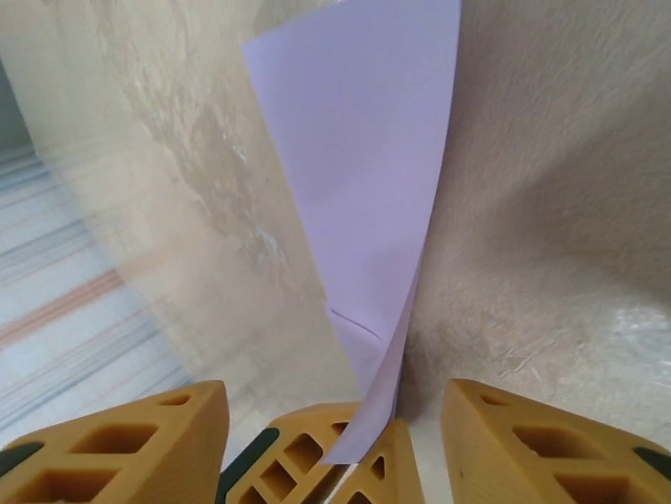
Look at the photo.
Q: How far must the jaws travel forward to reach the level of the paper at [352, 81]?
A: Approximately 2.0 inches.
Q: am I lined up on the paper to within 2 inches
Reply YES or NO.
A: NO.
